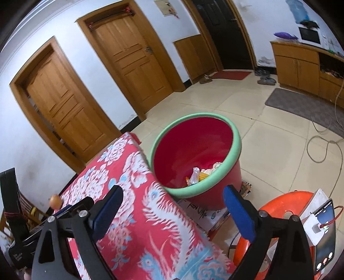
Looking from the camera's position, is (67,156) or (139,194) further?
(67,156)

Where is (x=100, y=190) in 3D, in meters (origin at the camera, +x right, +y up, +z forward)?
(-0.206, -0.117, 0.326)

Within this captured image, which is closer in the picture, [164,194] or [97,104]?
[164,194]

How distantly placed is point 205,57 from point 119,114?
1916 millimetres

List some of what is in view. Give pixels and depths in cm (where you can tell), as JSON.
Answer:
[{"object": "orange stool", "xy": [279, 205], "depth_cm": 19.9}, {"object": "clear plastic bottle", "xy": [194, 175]}, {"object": "phone", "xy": [325, 235]}]

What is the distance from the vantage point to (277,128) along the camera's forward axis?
2.580 feet

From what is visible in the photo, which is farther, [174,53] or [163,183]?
[174,53]

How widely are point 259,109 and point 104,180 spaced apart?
4.353ft

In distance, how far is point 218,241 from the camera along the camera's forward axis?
511mm

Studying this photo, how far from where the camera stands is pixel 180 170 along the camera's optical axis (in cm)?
46.8

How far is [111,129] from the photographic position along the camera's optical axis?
177.1 cm

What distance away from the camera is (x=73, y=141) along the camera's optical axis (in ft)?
5.698

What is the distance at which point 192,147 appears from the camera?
17.61 inches

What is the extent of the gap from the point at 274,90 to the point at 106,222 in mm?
1754

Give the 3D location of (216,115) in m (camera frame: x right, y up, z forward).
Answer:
(0.115, 0.090, 0.328)

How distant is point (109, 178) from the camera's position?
1.134 ft

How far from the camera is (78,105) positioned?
1533mm

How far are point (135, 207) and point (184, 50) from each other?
2.427 m
